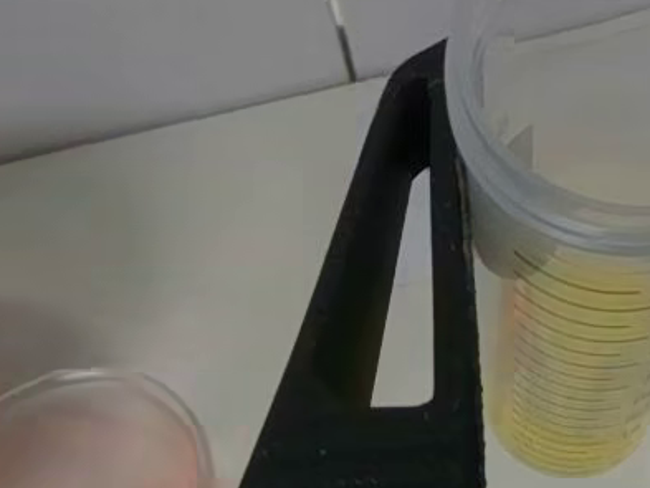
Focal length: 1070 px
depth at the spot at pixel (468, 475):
0.076 m.
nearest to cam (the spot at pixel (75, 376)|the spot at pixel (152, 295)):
The spot at pixel (75, 376).
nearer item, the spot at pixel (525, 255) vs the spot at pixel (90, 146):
The spot at pixel (525, 255).
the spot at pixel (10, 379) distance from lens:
0.454 m.
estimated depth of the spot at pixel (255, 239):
0.467 m.
